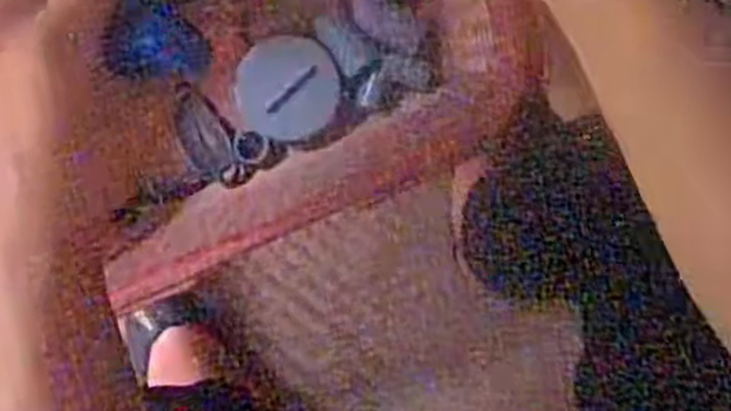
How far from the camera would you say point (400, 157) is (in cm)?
88.1

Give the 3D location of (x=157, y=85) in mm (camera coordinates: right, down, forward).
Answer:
(-187, -107, 837)

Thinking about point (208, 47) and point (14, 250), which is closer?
point (14, 250)

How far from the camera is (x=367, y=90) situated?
86.0 cm

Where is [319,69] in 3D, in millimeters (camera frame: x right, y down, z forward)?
(-42, -125, 854)

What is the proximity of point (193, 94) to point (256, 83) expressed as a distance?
0.06 meters

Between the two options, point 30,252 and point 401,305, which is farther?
point 401,305

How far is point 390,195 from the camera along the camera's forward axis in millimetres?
893

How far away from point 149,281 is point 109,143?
0.14 meters

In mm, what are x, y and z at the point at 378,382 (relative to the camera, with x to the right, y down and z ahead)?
(13, 174, 914)

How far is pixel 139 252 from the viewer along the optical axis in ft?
2.87

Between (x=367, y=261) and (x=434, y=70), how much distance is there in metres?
0.20

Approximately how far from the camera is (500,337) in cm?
88.1

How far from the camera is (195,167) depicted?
2.855ft

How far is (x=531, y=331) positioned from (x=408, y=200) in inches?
6.64

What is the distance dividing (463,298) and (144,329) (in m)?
0.30

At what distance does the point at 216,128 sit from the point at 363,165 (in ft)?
0.47

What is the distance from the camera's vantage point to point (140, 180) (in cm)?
85.7

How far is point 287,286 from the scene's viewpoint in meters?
0.91

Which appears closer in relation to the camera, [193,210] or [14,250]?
[14,250]

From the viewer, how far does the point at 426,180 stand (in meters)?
0.88
